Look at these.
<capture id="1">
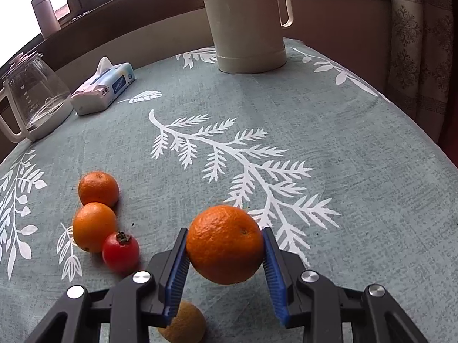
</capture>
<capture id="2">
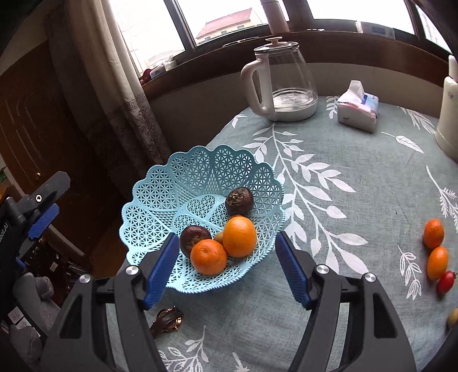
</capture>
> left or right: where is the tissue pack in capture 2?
right
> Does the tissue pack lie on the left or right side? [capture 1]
left
